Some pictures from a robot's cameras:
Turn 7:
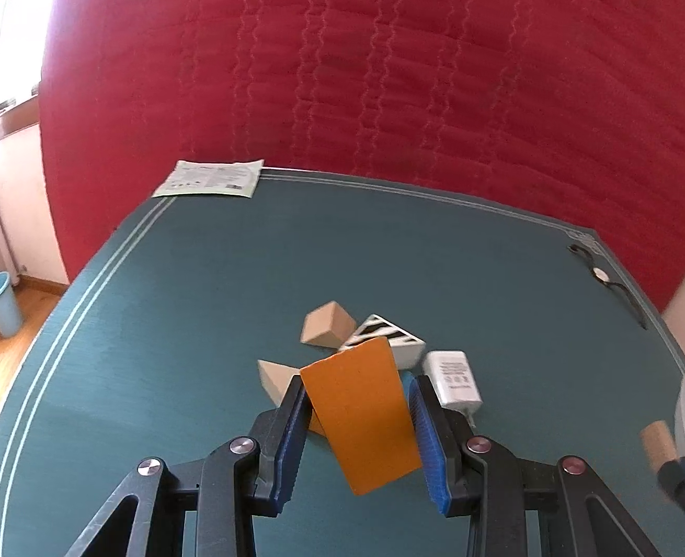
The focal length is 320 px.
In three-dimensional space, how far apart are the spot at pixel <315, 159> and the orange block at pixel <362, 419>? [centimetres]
The segment joining the spot at pixel <315, 159> and the orange block at pixel <362, 419> has a length of 45.4 cm.
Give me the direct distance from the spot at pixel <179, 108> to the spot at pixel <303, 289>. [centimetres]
Going straight from the spot at pixel <179, 108> to the spot at pixel <303, 289> covers 40.7 cm.
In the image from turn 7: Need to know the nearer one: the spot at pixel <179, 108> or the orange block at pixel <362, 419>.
Comparing how far the spot at pixel <179, 108> and the orange block at pixel <362, 419> are from the camera, the nearer is the orange block at pixel <362, 419>.
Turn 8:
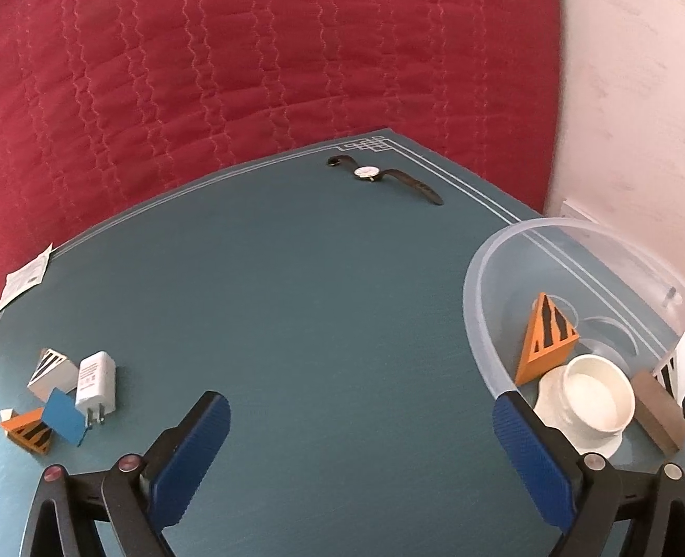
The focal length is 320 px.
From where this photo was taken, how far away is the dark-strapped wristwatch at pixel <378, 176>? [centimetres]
The distance from the camera to the dark-strapped wristwatch at pixel <378, 176> is 36.4 cm.
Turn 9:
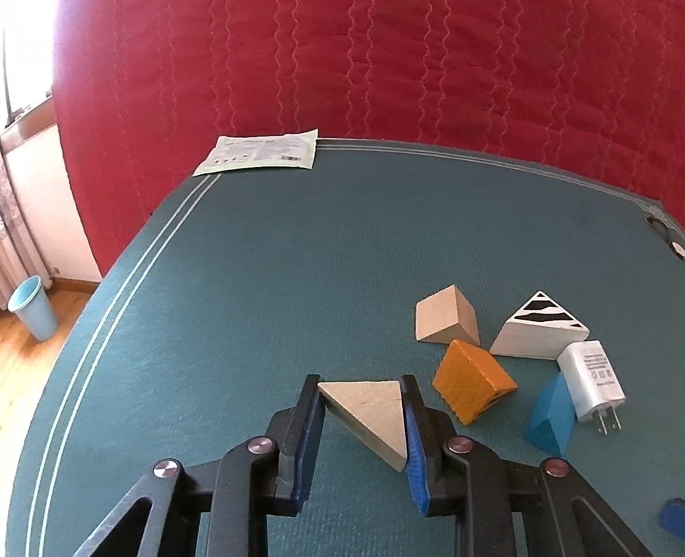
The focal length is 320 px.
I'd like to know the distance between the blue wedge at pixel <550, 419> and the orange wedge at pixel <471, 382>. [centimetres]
Between the blue wedge at pixel <550, 419> and the orange wedge at pixel <471, 382>, the distance is 4.5 cm.
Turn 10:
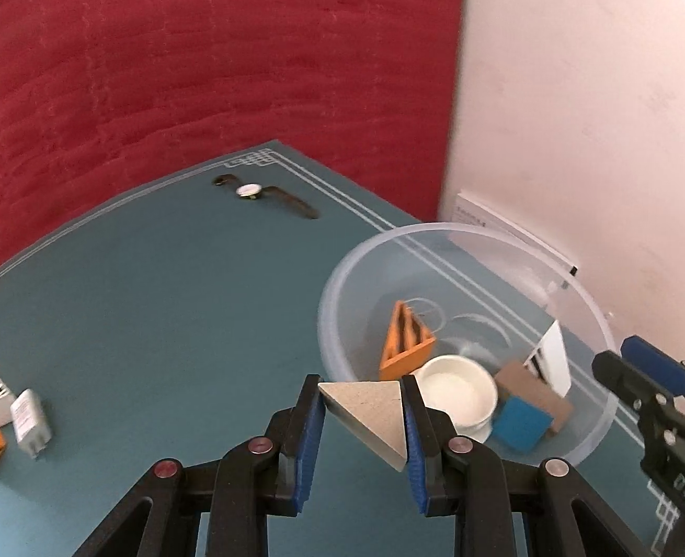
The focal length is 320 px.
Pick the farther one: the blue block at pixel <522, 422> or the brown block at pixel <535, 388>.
Of the blue block at pixel <522, 422> and the brown block at pixel <535, 388>, the one sitting further away is the brown block.
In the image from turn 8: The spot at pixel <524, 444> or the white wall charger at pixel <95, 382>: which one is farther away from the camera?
As for the spot at pixel <524, 444> and the white wall charger at pixel <95, 382>, the farther away is the white wall charger at pixel <95, 382>.
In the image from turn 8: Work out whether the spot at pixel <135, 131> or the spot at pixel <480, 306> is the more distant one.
Between the spot at pixel <135, 131> and the spot at pixel <480, 306>, the one lying at greater depth is the spot at pixel <135, 131>.
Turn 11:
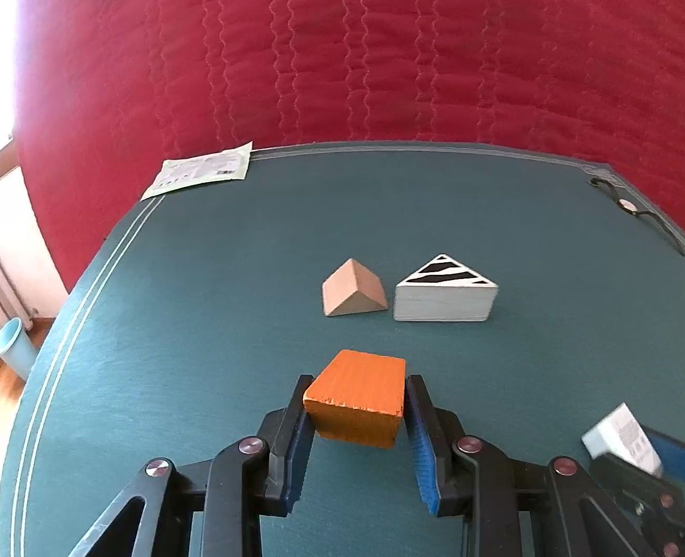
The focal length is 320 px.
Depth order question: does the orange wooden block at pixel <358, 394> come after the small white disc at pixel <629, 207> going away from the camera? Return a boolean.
False
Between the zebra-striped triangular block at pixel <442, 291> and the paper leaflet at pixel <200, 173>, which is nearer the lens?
Looking at the paper leaflet at pixel <200, 173> and the zebra-striped triangular block at pixel <442, 291>, the camera sits closer to the zebra-striped triangular block.
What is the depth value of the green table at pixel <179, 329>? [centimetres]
The range from the camera to the green table at pixel <179, 329> is 19.5 cm.
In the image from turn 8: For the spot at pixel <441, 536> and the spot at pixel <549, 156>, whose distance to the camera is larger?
Comparing how far the spot at pixel <441, 536> and the spot at pixel <549, 156> are from the camera, the farther is the spot at pixel <549, 156>.
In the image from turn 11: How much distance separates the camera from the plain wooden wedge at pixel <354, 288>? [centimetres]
The range from the camera to the plain wooden wedge at pixel <354, 288> is 18.5 cm.
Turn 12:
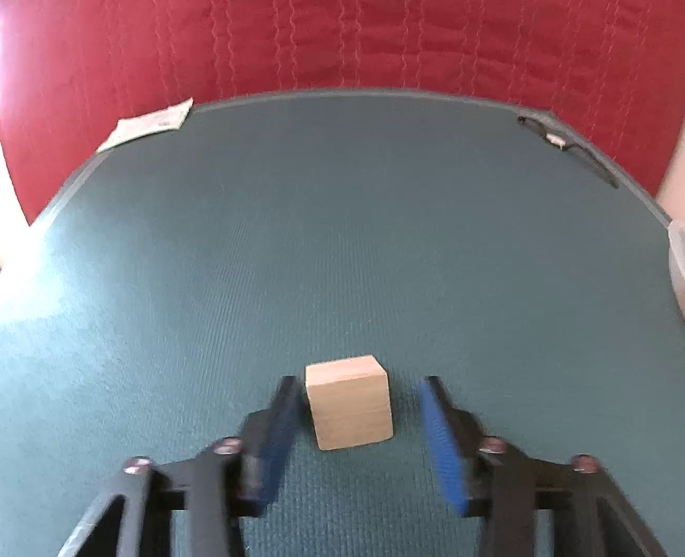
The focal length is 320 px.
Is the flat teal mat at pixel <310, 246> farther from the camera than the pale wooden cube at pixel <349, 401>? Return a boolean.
True
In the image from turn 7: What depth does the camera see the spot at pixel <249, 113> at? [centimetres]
The z-distance from the camera to the spot at pixel <249, 113> is 44.3 cm.
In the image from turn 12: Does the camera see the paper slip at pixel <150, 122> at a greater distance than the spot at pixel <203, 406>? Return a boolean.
True
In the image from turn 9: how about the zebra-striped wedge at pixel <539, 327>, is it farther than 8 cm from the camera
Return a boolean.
True
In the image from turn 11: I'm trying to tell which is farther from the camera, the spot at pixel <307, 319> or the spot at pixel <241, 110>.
Of the pair the spot at pixel <307, 319> and the spot at pixel <241, 110>, the one farther out is the spot at pixel <241, 110>.
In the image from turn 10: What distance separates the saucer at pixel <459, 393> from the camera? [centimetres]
From the look of it, the saucer at pixel <459, 393> is 17.2 cm from the camera.
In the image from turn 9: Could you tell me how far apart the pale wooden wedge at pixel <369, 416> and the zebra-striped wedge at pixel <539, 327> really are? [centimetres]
Straight-line distance, the pale wooden wedge at pixel <369, 416> to the zebra-striped wedge at pixel <539, 327>: 11.2 cm.
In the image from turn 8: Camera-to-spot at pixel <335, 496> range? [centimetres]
The spot at pixel <335, 496> has a depth from the camera of 13.0 cm.
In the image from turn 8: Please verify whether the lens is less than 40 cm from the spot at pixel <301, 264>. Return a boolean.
True
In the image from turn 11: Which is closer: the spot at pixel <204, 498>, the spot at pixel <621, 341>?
Between the spot at pixel <204, 498> and the spot at pixel <621, 341>, the one that comes first in depth is the spot at pixel <204, 498>.
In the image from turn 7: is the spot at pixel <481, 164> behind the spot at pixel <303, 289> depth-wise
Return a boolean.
True
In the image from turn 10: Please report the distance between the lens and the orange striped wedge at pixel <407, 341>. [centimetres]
From the look of it, the orange striped wedge at pixel <407, 341> is 18.9 cm from the camera.
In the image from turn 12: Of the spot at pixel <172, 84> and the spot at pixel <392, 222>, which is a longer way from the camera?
Between the spot at pixel <172, 84> and the spot at pixel <392, 222>, the object deeper in the scene is the spot at pixel <172, 84>.
